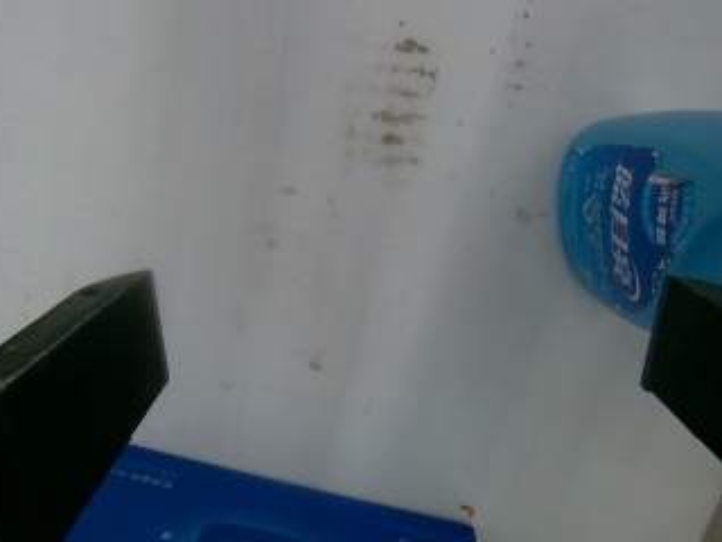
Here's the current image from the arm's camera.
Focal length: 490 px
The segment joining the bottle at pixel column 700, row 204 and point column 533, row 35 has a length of 13.7cm.
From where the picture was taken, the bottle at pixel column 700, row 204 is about 13.7cm away.
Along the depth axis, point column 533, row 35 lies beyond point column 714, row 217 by 10.4cm.
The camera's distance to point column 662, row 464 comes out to 29.0cm.
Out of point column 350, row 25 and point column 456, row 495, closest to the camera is point column 350, row 25.
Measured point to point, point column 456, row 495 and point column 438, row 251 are 15.6cm apart.
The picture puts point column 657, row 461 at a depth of 29.0cm.
